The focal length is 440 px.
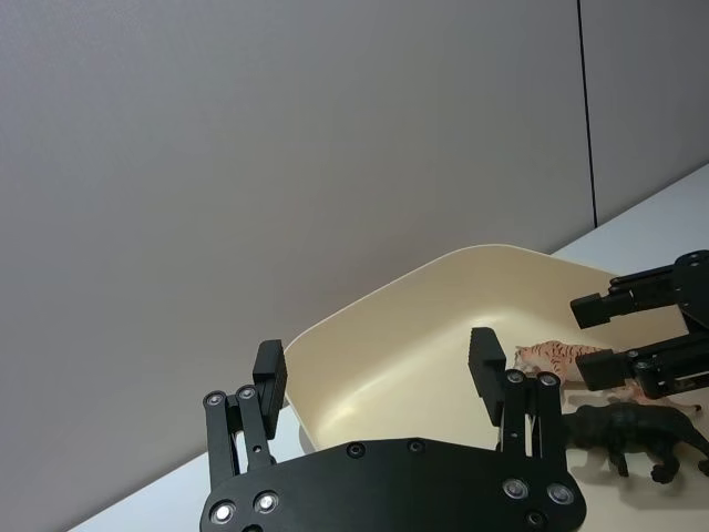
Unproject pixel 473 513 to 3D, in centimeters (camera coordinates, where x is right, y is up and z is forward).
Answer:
(2.8, -6.0, 10.2)

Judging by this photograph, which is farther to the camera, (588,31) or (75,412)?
(588,31)

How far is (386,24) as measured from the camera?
365mm

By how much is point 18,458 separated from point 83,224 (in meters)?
0.176

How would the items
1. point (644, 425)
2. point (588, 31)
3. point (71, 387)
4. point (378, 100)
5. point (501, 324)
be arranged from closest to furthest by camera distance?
point (644, 425) < point (71, 387) < point (378, 100) < point (501, 324) < point (588, 31)

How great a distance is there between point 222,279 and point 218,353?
64 mm

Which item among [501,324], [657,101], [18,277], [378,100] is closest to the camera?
[18,277]

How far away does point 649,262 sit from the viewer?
19.06 inches

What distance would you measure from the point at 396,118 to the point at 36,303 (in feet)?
1.034

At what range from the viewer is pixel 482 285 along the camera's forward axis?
429 millimetres

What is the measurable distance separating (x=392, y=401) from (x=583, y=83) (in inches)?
16.11

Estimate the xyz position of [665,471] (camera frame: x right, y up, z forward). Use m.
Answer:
(0.172, -0.118, 0.241)

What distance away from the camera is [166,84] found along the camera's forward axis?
302mm

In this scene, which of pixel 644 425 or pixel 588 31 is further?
pixel 588 31

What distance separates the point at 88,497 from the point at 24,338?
0.139m

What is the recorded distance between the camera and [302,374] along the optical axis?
0.362m

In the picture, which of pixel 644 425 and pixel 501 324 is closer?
pixel 644 425

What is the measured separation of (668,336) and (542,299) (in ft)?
0.341

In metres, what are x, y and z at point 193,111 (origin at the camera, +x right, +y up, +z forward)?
(-0.118, 0.107, 0.314)

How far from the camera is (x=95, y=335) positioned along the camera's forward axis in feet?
1.045

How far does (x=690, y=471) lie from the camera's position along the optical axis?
0.250 metres

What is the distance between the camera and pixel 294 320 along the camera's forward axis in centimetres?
39.5

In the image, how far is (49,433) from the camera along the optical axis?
317 mm
